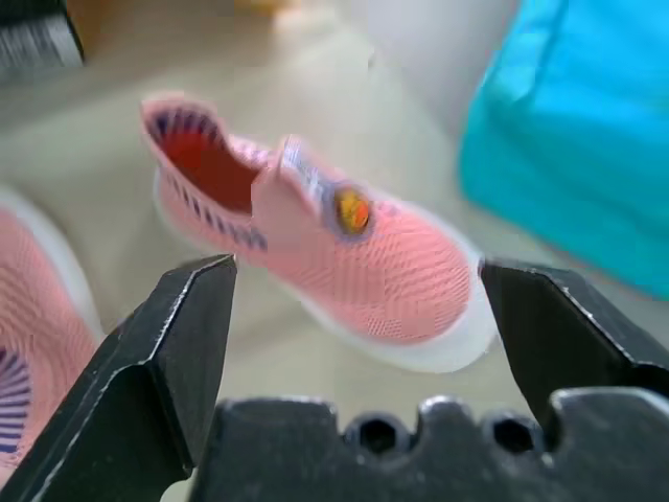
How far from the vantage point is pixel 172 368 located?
0.207 ft

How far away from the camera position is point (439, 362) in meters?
0.202

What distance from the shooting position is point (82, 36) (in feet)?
0.823

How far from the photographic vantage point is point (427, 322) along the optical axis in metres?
0.201

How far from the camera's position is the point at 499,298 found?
95mm

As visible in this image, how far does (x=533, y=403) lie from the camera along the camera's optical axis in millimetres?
80

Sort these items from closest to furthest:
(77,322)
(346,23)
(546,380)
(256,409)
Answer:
(256,409), (546,380), (77,322), (346,23)

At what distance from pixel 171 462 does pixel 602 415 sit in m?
0.064

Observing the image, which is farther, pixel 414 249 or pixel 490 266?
pixel 414 249

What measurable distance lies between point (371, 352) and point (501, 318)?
111mm

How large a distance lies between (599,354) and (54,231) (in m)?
0.230

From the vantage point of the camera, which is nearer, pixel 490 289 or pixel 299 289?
pixel 490 289

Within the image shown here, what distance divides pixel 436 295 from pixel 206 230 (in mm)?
115

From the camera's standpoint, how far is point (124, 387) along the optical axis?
0.058 meters

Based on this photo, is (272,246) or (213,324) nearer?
(213,324)

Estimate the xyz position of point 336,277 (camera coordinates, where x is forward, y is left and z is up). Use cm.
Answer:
(19.6, -0.3, -1.3)

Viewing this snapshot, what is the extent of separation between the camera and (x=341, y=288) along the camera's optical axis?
198mm

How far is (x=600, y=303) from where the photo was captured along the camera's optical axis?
0.226 ft

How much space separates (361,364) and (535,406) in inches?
4.80

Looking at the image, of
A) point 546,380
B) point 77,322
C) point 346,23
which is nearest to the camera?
point 546,380

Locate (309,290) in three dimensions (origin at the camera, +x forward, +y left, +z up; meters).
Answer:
(0.202, 0.009, -0.019)

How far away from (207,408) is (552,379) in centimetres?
6.3

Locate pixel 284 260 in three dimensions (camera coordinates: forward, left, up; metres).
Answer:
(0.197, 0.021, -0.005)
